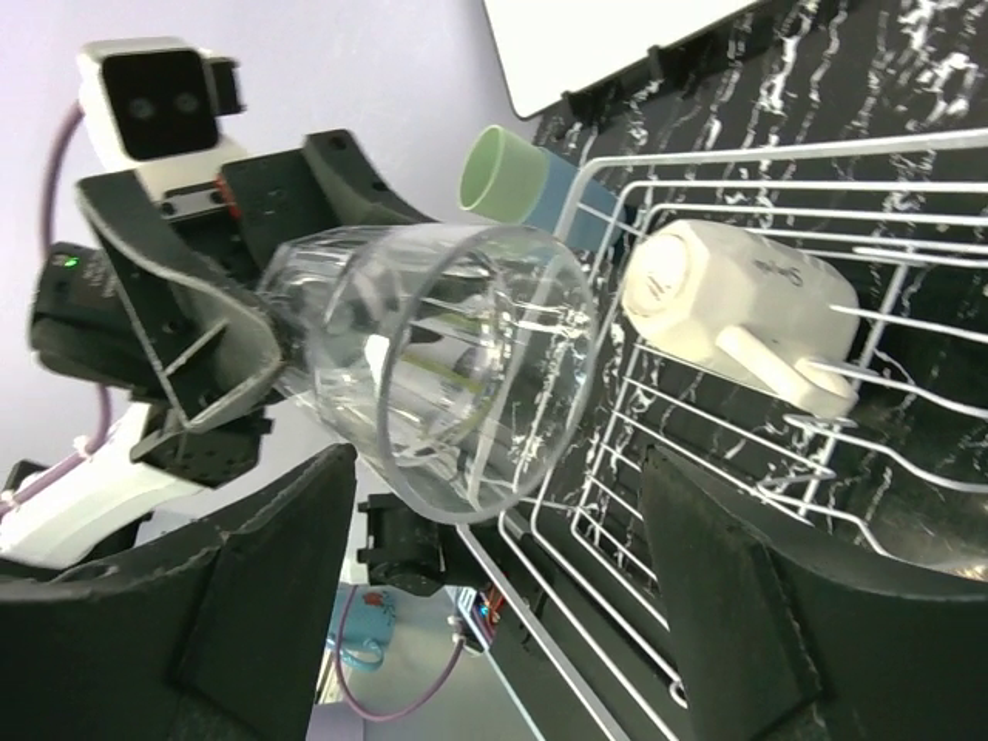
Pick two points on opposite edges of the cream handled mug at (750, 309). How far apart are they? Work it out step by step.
Actual size ≈ 13.0 cm
Edges: (631, 261), (849, 350)
Size in pixels = √((849 − 631)² + (350 − 261)²) = 235 px
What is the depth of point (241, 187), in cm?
25.3
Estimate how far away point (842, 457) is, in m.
0.350
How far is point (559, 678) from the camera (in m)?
0.502
